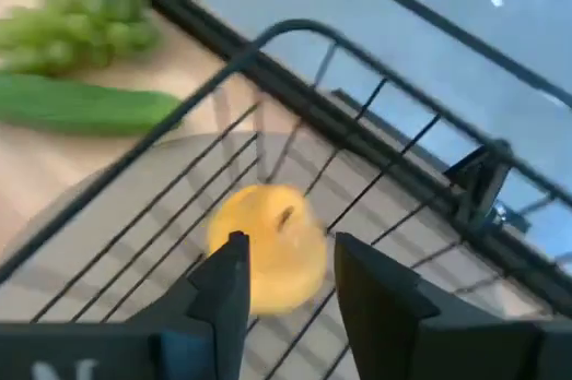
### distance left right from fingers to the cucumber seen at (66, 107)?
143 millimeters left, more or less.

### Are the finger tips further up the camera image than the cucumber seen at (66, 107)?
No.

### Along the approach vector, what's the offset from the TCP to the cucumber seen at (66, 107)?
157 millimeters ahead.

